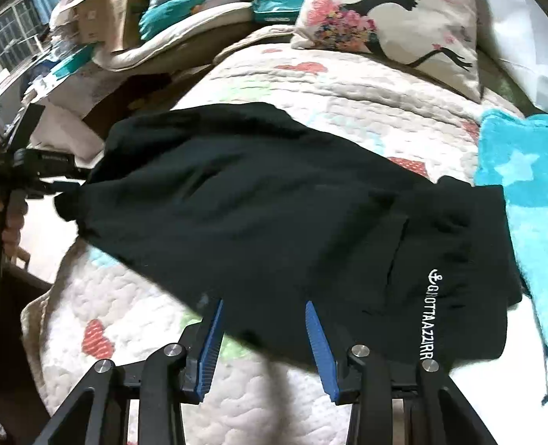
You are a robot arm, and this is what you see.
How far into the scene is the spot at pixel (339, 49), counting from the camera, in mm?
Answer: 365 millimetres.
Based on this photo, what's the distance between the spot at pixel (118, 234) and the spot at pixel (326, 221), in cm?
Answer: 19.6 centimetres.
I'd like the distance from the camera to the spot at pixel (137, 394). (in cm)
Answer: 5.6 centimetres.
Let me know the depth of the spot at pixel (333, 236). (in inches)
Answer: 6.5 inches.
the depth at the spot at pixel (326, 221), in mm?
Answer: 172 millimetres.
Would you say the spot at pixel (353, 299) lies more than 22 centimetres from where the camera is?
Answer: No.
